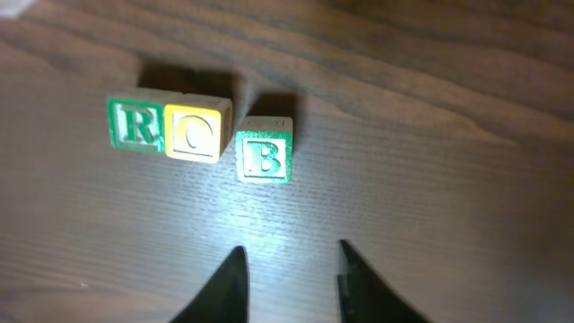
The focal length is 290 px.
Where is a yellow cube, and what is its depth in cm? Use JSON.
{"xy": [195, 117], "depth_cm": 14.9}
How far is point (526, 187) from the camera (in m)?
0.190
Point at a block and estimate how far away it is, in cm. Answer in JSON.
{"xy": [264, 135], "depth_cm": 15.2}
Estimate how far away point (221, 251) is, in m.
0.221
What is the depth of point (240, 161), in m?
0.158
